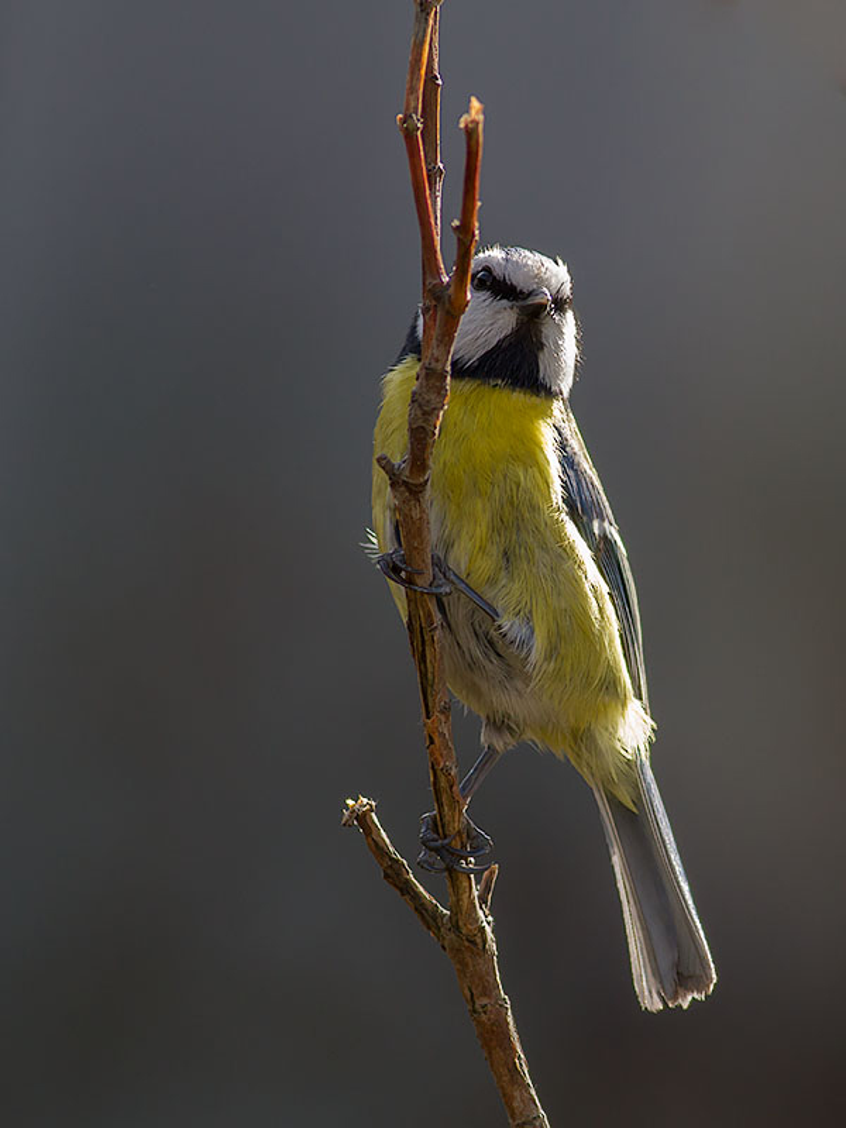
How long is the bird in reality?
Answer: 110 mm
